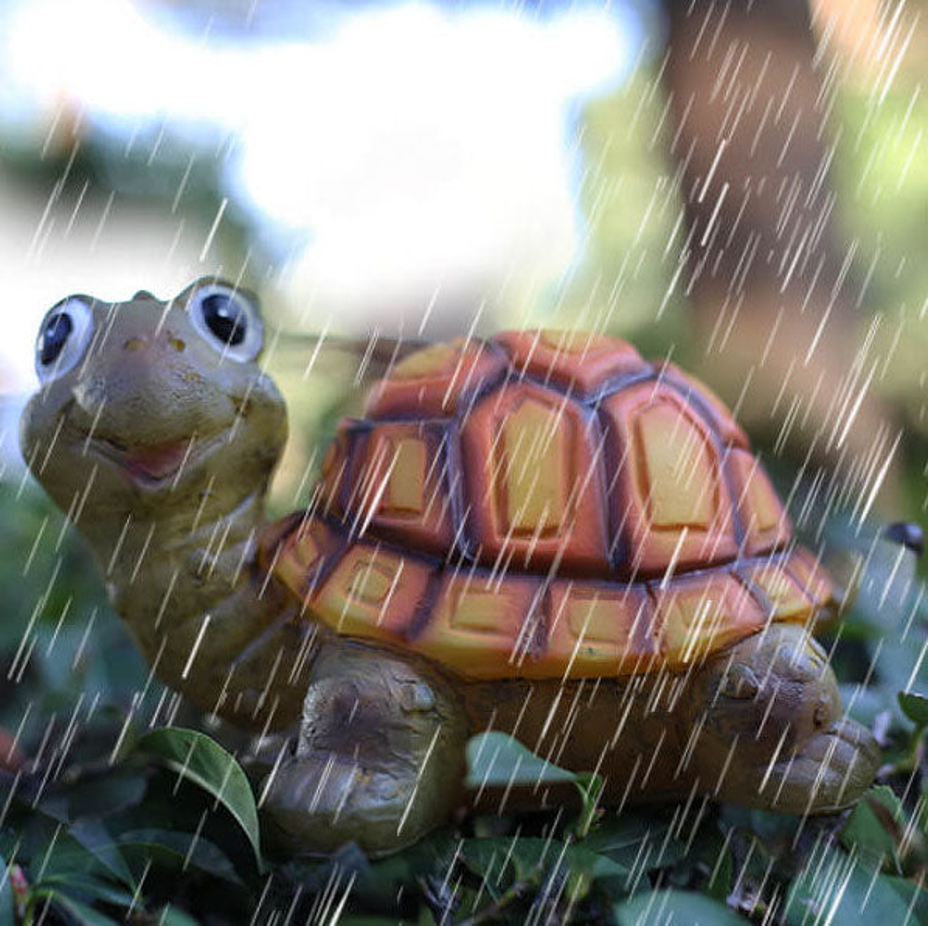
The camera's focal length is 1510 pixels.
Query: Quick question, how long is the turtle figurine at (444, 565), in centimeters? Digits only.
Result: 23
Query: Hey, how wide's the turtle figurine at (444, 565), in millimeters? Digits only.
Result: 136
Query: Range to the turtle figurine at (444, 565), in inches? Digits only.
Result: 15
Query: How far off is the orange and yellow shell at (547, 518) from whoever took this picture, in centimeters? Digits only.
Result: 38
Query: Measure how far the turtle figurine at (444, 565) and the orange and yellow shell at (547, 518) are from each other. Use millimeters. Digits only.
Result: 28
